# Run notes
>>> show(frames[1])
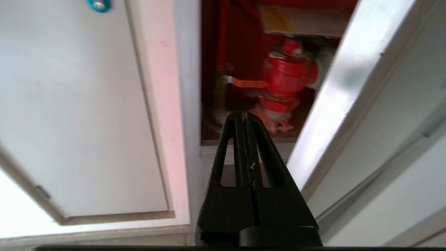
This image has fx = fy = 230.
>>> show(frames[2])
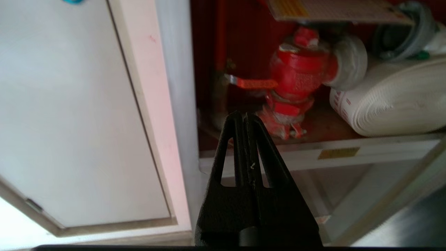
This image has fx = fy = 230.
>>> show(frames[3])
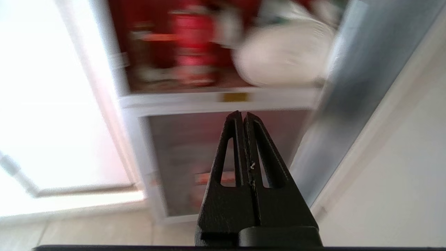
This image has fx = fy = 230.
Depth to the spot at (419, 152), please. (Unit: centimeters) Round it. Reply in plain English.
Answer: It's about 50 cm away.
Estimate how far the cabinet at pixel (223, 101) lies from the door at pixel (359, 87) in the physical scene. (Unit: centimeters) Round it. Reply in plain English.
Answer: Around 39 cm, point to point.
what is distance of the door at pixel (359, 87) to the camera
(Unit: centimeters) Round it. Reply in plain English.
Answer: Around 64 cm.
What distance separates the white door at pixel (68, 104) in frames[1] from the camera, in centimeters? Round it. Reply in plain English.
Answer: Depth: 69 cm.
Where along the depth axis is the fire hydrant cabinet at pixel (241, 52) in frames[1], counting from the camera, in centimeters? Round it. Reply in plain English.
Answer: About 53 cm.
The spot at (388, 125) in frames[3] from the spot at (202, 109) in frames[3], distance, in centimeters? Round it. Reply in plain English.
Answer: That's roughly 50 cm.
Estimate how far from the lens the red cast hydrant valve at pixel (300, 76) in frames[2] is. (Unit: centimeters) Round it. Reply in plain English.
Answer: Somewhere near 40 cm.
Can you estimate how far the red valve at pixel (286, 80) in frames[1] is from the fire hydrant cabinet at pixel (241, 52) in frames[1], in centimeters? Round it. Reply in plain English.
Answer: approx 13 cm
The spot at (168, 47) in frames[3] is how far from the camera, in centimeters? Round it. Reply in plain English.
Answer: I'd say 68 cm.
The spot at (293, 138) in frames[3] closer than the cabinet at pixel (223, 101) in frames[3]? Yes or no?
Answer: no
